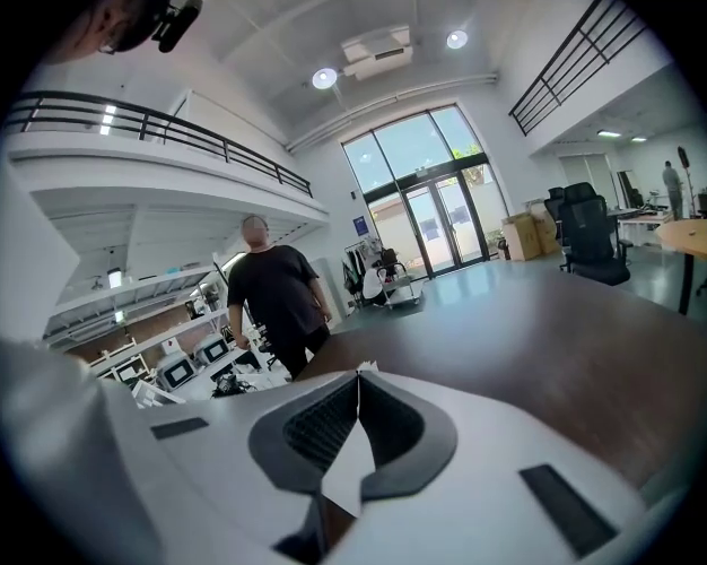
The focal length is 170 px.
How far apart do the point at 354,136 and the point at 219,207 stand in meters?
4.345

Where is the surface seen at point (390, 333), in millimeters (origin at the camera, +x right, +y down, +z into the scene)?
(162, 228, 726)

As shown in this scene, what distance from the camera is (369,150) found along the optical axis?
4.089 meters

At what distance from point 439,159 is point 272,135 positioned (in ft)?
14.415

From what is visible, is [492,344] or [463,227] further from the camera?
[463,227]

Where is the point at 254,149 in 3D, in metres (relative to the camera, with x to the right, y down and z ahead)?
(-2.093, -2.792, 2.802)

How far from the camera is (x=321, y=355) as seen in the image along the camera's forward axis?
2.496 ft

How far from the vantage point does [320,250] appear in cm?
468.8

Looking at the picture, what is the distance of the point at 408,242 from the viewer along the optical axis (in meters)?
4.366

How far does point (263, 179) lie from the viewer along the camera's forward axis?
7.448 feet

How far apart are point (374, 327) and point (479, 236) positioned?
4.595 metres

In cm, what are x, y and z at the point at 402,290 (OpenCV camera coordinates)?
(109.5, 18.8, 370.8)

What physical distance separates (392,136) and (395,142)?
0.826 ft

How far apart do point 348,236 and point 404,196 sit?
186.0cm

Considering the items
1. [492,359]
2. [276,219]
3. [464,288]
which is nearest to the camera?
[492,359]

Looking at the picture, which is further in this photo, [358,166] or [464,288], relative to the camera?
[358,166]

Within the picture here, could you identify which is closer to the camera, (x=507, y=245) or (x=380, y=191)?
(x=507, y=245)

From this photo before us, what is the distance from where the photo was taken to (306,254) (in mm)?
4818

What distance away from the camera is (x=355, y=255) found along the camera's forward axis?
4079mm

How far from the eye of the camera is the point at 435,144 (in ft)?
11.900

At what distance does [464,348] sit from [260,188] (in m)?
2.963

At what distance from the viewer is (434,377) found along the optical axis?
388 millimetres

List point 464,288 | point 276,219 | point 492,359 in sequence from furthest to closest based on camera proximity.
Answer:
point 276,219, point 464,288, point 492,359
